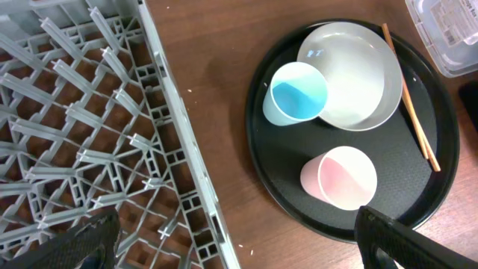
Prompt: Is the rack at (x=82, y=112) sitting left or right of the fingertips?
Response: left

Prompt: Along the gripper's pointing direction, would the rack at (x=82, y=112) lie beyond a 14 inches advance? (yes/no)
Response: no

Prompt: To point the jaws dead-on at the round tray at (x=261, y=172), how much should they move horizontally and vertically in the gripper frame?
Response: 1.3 inches right, 5.2 inches down

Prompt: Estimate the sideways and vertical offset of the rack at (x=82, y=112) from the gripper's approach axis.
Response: 7.2 inches left, 1.1 inches down

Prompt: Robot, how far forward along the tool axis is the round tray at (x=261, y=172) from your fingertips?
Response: 8.7 inches

